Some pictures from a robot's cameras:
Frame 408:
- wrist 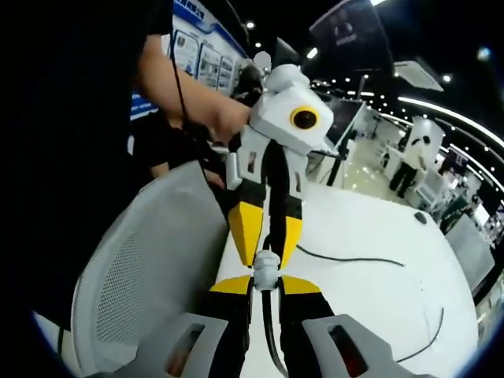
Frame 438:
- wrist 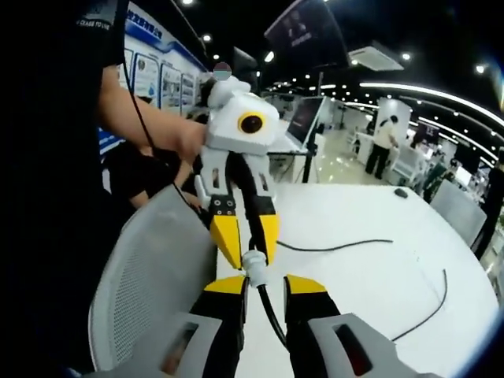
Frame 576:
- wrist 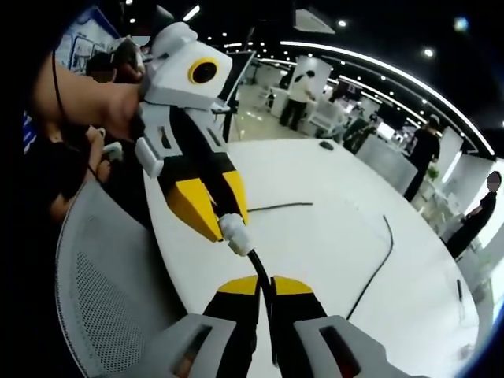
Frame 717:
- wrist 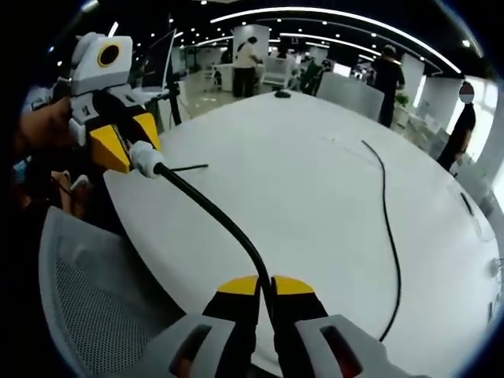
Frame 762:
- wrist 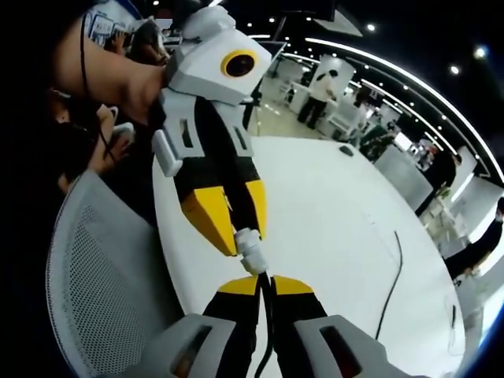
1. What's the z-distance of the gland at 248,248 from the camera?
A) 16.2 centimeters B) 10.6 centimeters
B
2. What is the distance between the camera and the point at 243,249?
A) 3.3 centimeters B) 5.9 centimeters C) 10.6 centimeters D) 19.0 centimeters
C
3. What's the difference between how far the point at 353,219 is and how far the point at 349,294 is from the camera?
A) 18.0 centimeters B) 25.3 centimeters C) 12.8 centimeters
A
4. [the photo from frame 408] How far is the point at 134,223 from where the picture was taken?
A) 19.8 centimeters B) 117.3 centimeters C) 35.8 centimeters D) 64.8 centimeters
A
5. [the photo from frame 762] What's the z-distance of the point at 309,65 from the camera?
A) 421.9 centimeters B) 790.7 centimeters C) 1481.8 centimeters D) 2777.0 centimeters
A
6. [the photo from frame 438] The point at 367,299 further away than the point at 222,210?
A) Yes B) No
A
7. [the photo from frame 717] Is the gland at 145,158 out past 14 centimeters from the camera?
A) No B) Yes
A
